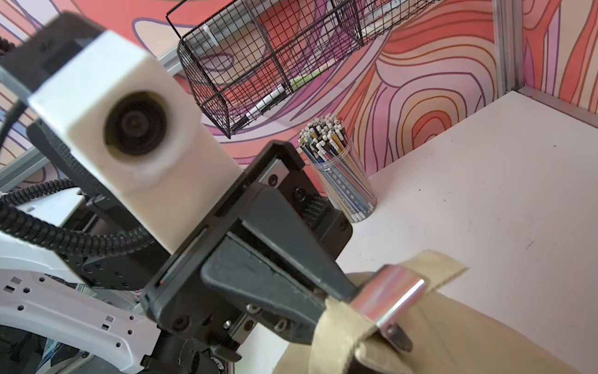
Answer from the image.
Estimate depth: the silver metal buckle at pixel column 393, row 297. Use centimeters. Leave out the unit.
9.5
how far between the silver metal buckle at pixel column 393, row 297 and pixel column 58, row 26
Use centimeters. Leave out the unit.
13.1
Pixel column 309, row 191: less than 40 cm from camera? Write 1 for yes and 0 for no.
1
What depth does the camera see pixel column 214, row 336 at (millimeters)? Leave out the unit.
165
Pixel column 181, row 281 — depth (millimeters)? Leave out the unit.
136
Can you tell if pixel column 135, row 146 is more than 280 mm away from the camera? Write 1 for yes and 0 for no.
0
